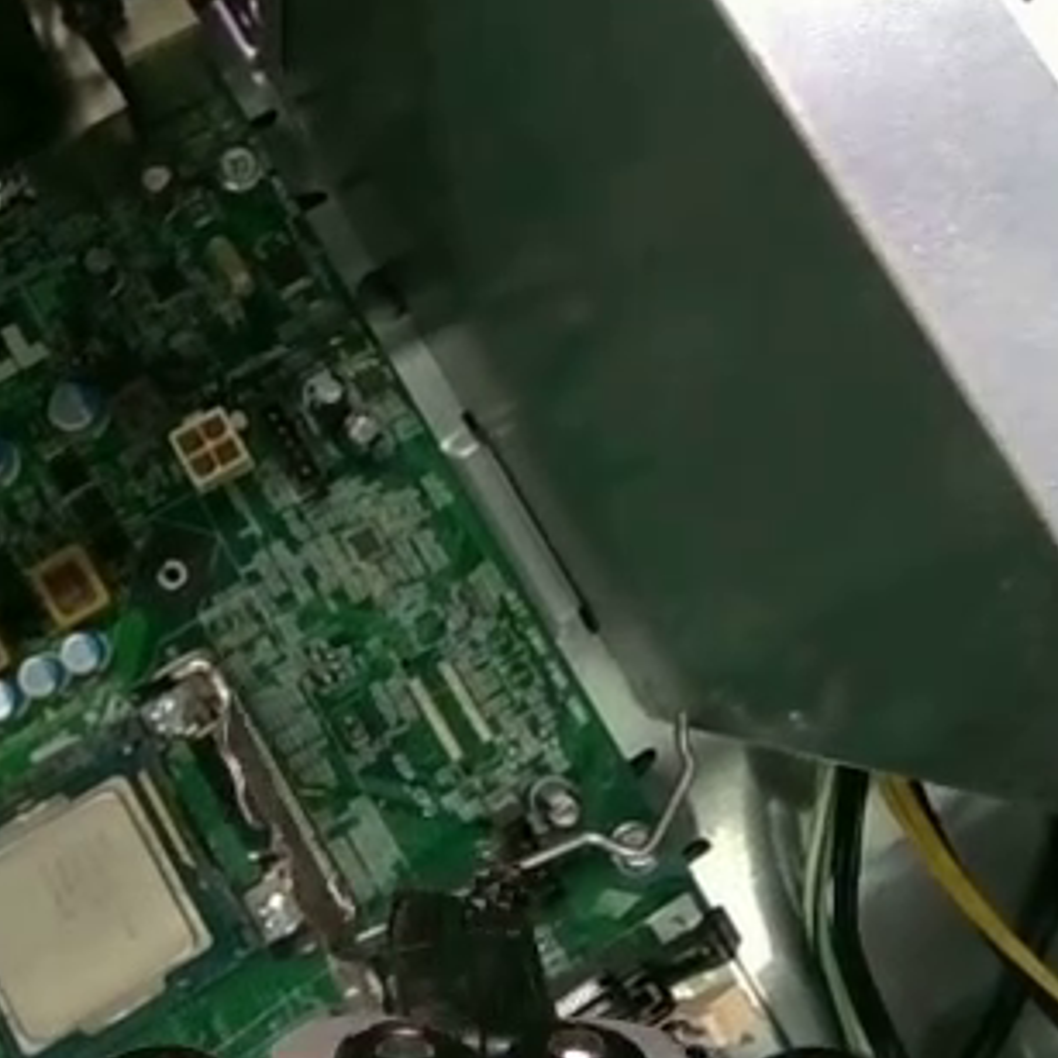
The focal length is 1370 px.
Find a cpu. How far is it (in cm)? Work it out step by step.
Location: (77, 904)
Endpoints: (20, 815), (126, 1013)
Span in pixels = sqrt((126 - 20)^2 + (1013 - 815)^2) = 225 px
Actual span: about 3.4 cm
Depth = focal length * actual span / span in pixels = 1370 * 3.4 / 225 = 20.7 cm
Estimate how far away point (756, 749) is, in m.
0.237
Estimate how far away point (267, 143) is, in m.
0.246
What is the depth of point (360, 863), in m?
0.220
